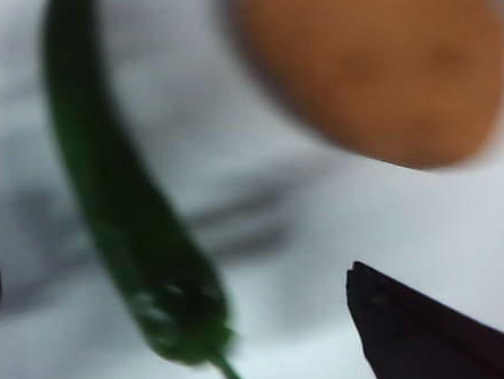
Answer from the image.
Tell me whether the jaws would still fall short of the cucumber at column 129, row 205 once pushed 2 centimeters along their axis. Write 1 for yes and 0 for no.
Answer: 1
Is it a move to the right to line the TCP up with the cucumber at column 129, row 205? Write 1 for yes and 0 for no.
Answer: 0
